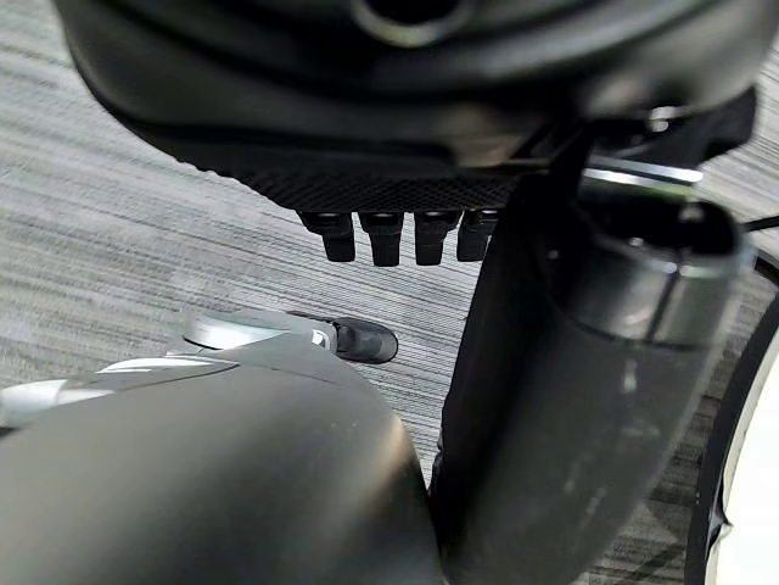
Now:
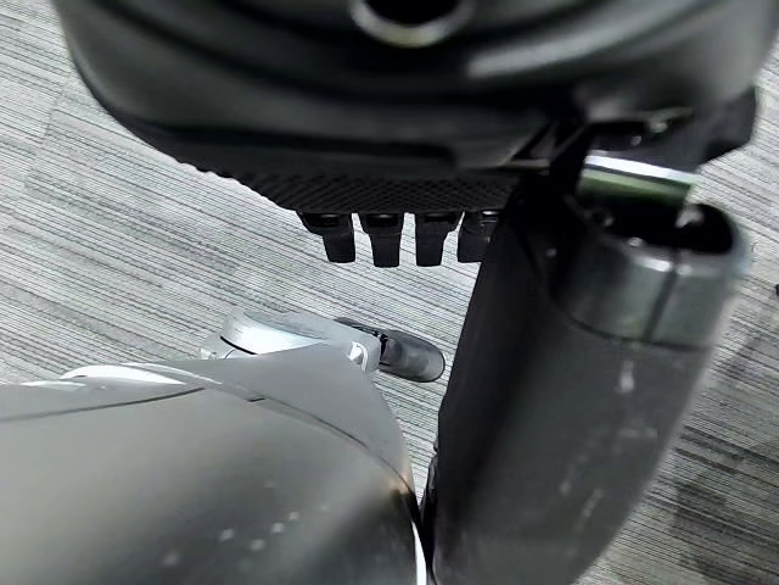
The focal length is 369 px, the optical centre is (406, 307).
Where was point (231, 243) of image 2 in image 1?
[163, 247]
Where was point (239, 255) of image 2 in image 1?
[173, 259]
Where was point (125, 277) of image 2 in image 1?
[51, 295]
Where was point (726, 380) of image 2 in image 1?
hidden
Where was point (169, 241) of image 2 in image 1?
[94, 253]
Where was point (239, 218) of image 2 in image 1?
[167, 221]
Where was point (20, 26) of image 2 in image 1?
out of view
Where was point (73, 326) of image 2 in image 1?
[3, 352]
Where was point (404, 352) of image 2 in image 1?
[358, 337]
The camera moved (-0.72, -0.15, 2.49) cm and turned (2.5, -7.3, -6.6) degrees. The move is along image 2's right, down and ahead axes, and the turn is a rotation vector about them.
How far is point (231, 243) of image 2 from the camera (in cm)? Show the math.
Same point in image 1: (163, 247)
Lens distortion: small
Corrected for the turn = (163, 247) rotated by (-2.5, 7.3, 6.6) degrees = (234, 244)
Shift in x = 234 - 231 = 3 px, too small to triangulate
Depth ~ 57.9 cm
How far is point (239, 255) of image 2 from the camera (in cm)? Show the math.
Same point in image 1: (173, 259)
Lens distortion: small
Corrected for the turn = (173, 259) rotated by (-2.5, 7.3, 6.6) degrees = (241, 256)
Shift in x = 241 - 239 = 2 px, too small to triangulate
Depth ~ 57.8 cm
